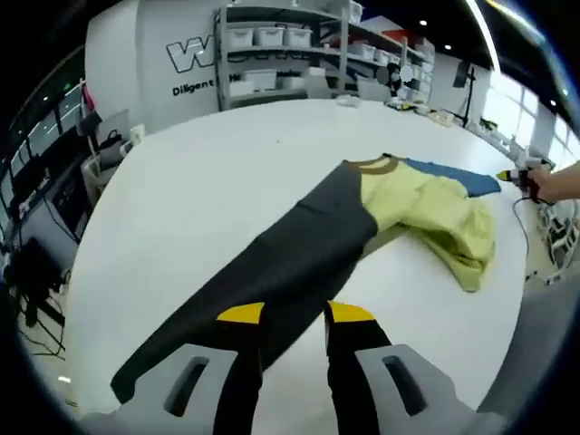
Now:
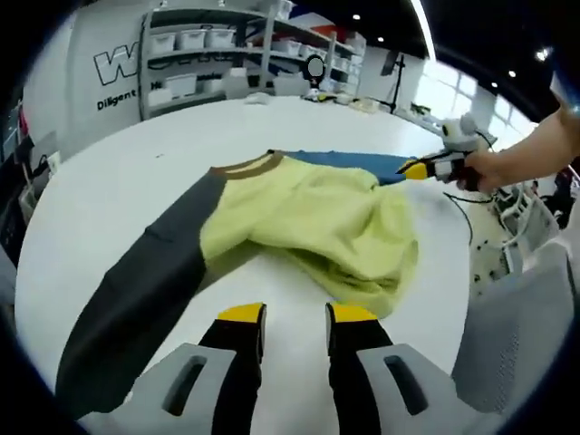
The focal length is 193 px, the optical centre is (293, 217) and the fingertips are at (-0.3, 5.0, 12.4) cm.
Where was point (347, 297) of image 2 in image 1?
[460, 270]
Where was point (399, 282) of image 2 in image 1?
[485, 266]
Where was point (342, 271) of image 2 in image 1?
[458, 252]
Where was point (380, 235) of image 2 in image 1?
[475, 232]
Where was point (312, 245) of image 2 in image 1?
[450, 228]
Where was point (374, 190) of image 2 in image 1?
[467, 200]
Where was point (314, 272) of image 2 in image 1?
[441, 251]
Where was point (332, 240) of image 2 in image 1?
[458, 228]
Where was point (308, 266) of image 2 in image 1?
[437, 247]
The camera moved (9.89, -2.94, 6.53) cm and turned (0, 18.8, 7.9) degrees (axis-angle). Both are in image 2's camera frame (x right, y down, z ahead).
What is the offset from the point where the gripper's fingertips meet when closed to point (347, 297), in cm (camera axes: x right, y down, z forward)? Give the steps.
Same point in image 1: (460, 270)
Lens distortion: noticeable, but triangulation still works here
Corrected for the turn = (460, 270) rotated by (0, -18.8, -7.9) degrees = (376, 245)
Disparity in y = 245 - 297 = -52 px
Pixels from centre = 245 - 217 = 28 px
Depth = (focal length · move down - pixels from centre · move ahead) / disparity = (193 · (-2.94) - 28 · 6.53) / (-52) = (-567.42 - 182.84) / (-52) = -750.26 / (-52) = 14.4 cm
Right of the camera ≈ 4.4 cm
Down from the camera ≈ 6.6 cm
Offset = (right, down, depth) - fingertips = (4.4, 6.6, 14.4) - (-0.3, 5.0, 12.4) = (4.7, 1.6, 2.0) cm
Between the fingers? no
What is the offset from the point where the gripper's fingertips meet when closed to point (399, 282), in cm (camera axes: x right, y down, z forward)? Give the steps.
Same point in image 1: (485, 266)
Lens distortion: noticeable, but triangulation still works here
Corrected for the turn = (485, 266) rotated by (0, -18.8, -7.9) degrees = (391, 238)
Disparity in y = 238 - 282 = -44 px
Pixels from centre = 238 - 217 = 21 px
Depth = (focal length · move down - pixels from centre · move ahead) / disparity = (193 · (-2.94) - 21 · 6.53) / (-44) = (-567.42 - 137.13) / (-44) = -704.55 / (-44) = 16.0 cm
Right of the camera ≈ 10.3 cm
Down from the camera ≈ 6.4 cm
Offset = (right, down, depth) - fingertips = (10.3, 6.4, 16.0) - (-0.3, 5.0, 12.4) = (10.6, 1.4, 3.6) cm
Between the fingers? no
